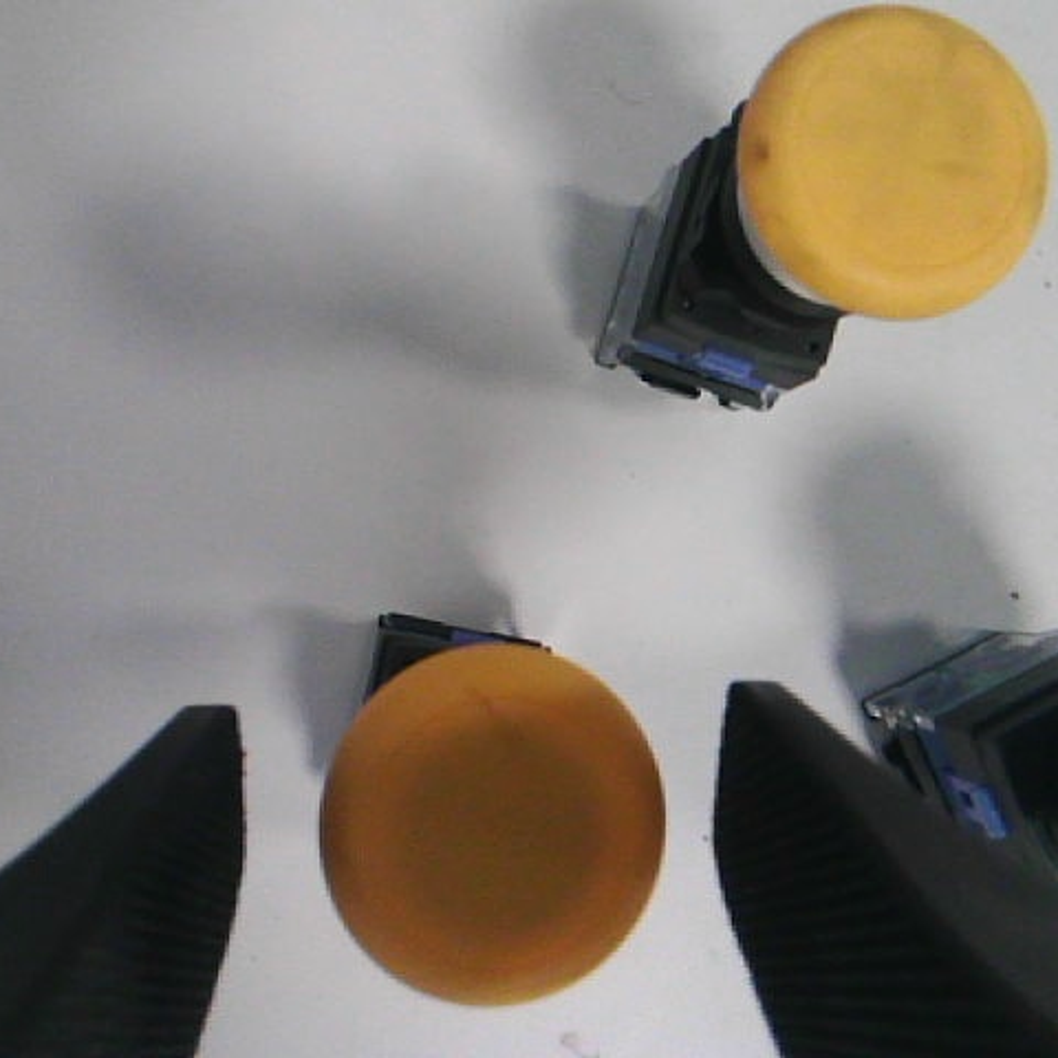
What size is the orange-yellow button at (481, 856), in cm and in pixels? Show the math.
Actual size ~ 3.9 cm
Edge pixels: (435, 997), (550, 652)
Size in pixels = sqrt((550 - 435)**2 + (997 - 652)**2) = 364 px
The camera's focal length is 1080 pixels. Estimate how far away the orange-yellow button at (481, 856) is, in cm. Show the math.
Distance = focal length * actual size / size in pixels = 1080 * 3.9 / 364 = 11.6 cm
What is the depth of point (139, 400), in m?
0.20
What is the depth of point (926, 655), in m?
0.21
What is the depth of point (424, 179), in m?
0.21
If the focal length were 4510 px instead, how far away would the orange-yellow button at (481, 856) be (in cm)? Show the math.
Distance = focal length * actual size / size in pixels = 4510 * 3.9 / 364 = 48.3 cm
